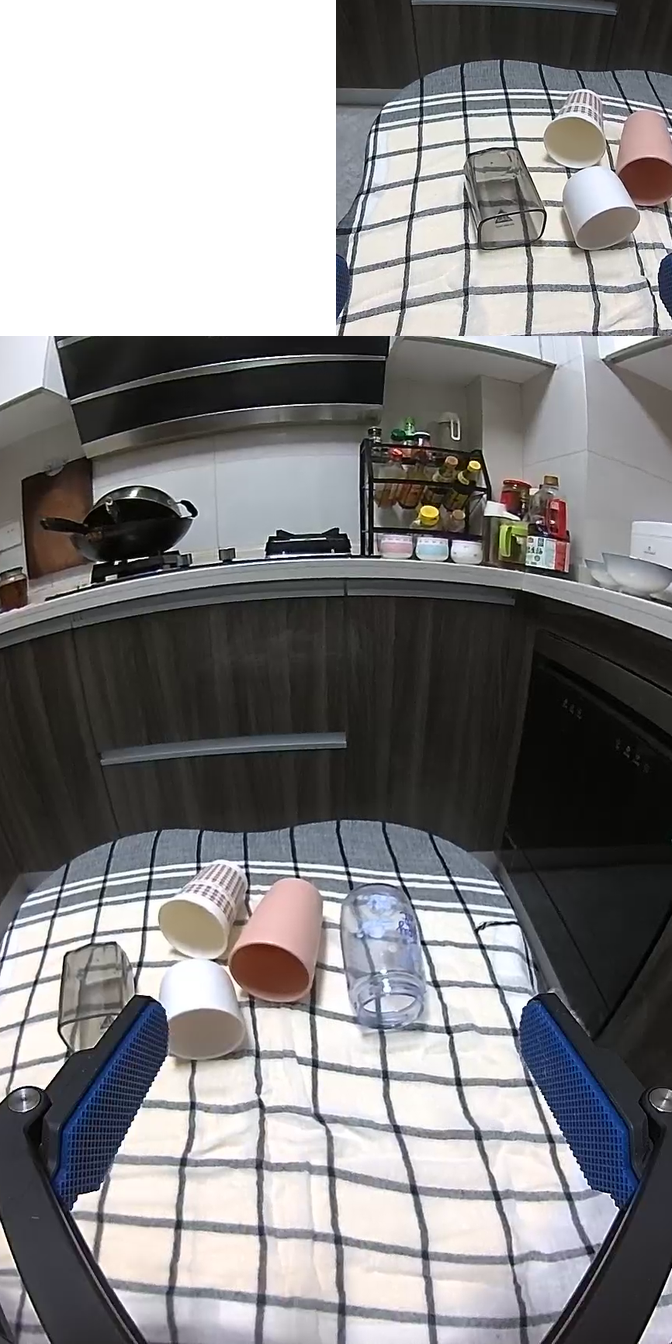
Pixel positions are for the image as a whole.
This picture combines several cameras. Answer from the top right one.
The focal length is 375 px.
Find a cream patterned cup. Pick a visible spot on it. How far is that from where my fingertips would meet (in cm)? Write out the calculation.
Where the fingertips would meet: pixel (503, 245), depth: about 13.1 cm
Cream patterned cup: pixel (576, 129), depth: about 42.5 cm
Forward = object depth - fingertip depth = 42.5 - 13.1 = 29.4 cm
Right of the fingertips: about 8.3 cm
Down from the fingertips: about -5.6 cm
Distance = sqrt(forward^2 + right^2 + down^2) = sqrt(29.4^2 + 8.3^2 + (-5.6)^2) = 31.1 cm
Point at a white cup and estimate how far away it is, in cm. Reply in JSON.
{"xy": [600, 208], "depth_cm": 33.0}
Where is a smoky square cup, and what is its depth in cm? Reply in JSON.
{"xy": [504, 198], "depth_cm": 35.0}
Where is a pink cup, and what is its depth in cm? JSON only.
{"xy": [647, 158], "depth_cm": 37.1}
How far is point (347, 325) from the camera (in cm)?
29.8
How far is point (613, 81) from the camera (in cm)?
59.5
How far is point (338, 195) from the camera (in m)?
1.01
